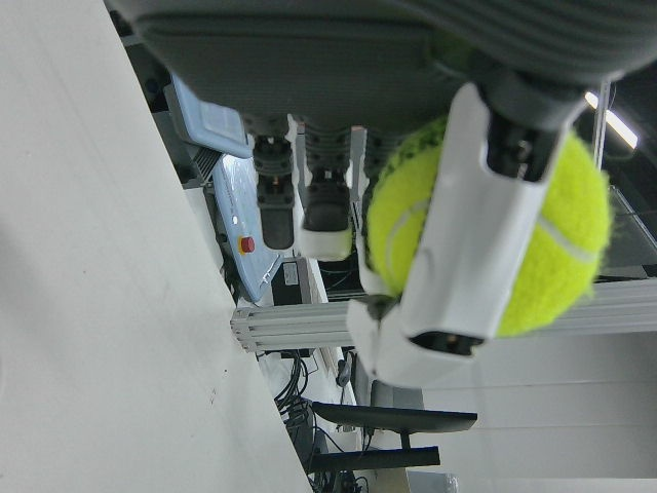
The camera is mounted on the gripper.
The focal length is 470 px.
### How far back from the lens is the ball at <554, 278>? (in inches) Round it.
4 in

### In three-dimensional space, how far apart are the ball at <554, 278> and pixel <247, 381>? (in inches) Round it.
27 in

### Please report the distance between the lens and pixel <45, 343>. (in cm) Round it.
33 cm

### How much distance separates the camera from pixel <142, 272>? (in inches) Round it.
18 in

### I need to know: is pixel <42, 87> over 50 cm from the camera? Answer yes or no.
no

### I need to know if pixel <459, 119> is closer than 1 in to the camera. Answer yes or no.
no

